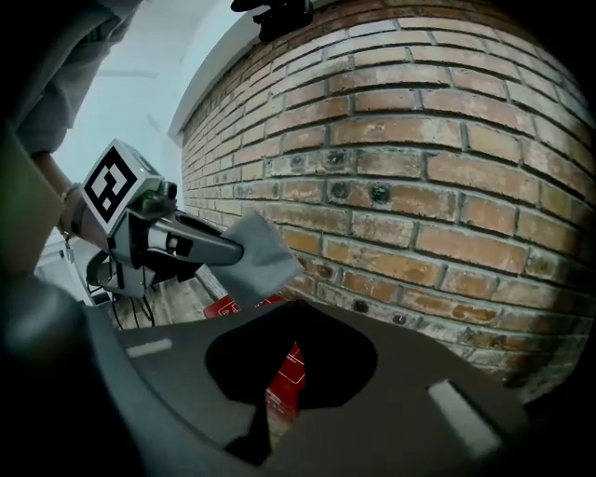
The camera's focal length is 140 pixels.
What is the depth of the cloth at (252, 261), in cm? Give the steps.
True size ≈ 9.9 cm
Edges: (228, 229), (276, 292)
Apparent size = sqrt((276 - 228)^2 + (292 - 229)^2) = 79 px
Distance from the camera = focal length * true size / apparent size = 140 * 9.9 / 79 = 17.5 cm
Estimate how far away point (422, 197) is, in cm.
17.8
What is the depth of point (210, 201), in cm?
64.1
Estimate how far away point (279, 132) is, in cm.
31.6
